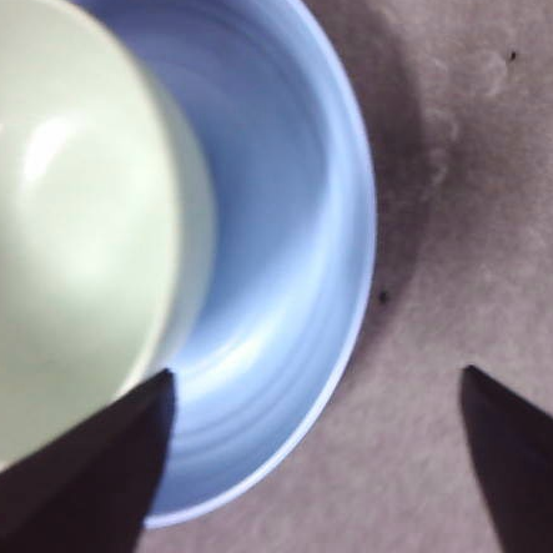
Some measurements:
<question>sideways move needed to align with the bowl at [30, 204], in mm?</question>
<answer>114 to the left</answer>
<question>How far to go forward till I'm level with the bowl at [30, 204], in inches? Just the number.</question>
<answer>4.4</answer>
